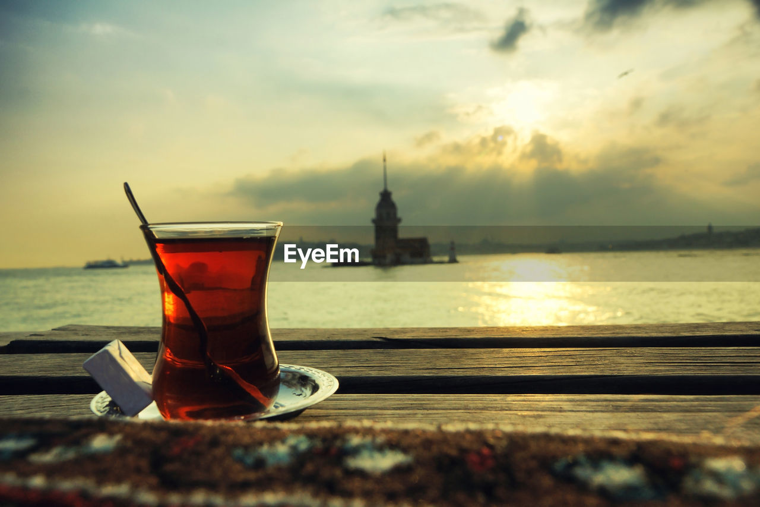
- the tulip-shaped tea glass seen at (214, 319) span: 8.4 cm
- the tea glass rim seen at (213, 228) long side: 6.0 cm
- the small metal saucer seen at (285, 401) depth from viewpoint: 25.7 cm
